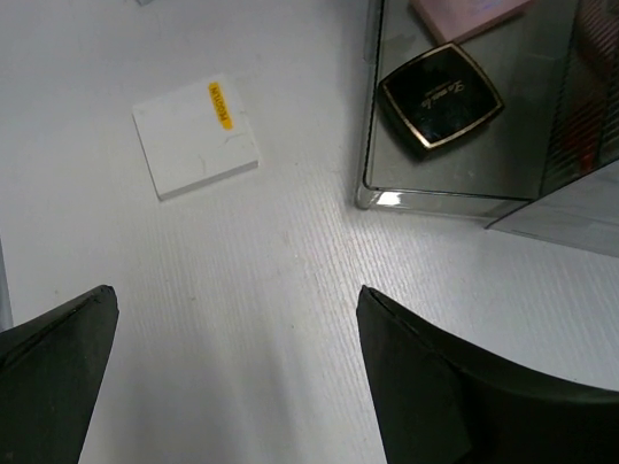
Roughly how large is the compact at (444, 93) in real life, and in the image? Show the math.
Real size ~ 7.1 cm
Edges: (392, 125), (482, 71)
Size in the image = sqrt((482 - 392)**2 + (125 - 71)**2) = 105 px
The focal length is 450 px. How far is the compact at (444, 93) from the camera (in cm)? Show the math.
Depth = focal length * real size / size in the image = 450 * 7.1 / 105 = 30.4 cm
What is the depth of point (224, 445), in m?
0.299
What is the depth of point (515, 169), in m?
0.316
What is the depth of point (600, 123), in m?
0.214
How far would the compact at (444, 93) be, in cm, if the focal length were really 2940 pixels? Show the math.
Depth = focal length * real size / size in the image = 2940 * 7.1 / 105 = 198.8 cm
